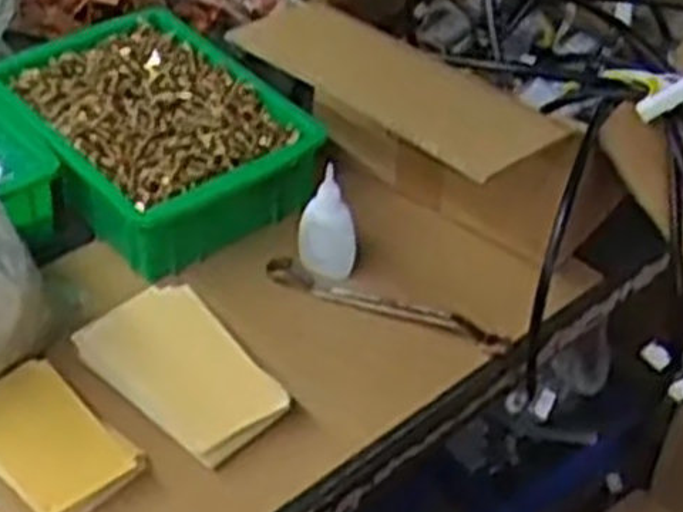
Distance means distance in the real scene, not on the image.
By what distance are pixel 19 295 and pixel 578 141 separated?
39.4 centimetres

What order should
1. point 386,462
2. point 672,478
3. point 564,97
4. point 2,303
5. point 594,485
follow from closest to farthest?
point 2,303 < point 386,462 < point 564,97 < point 672,478 < point 594,485

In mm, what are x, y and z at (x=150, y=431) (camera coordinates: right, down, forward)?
(-124, 114, 733)

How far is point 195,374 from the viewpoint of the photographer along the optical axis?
0.759 m

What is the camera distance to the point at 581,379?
3.963 feet

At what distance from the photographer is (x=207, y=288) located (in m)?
0.826

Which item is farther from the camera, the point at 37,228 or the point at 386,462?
the point at 37,228

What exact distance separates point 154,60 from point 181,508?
414mm

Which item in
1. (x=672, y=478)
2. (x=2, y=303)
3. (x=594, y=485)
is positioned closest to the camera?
(x=2, y=303)

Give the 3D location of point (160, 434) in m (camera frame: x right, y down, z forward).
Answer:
(-0.117, 0.115, 0.729)

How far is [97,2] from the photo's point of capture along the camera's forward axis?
1.049m

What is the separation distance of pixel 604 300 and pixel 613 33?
0.217 metres

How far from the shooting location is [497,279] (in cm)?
93.6

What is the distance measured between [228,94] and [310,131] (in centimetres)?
7.7

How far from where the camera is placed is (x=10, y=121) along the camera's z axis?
874mm

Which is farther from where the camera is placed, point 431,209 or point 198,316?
point 431,209

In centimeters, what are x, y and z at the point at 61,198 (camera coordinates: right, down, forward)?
(-21.7, -4.5, 87.3)

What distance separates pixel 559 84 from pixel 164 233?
0.314 m

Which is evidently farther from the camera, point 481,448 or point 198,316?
point 481,448

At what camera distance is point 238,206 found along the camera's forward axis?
850mm

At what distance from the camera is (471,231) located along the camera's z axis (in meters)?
0.919

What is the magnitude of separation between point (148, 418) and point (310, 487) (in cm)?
11.5

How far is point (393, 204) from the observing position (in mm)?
965
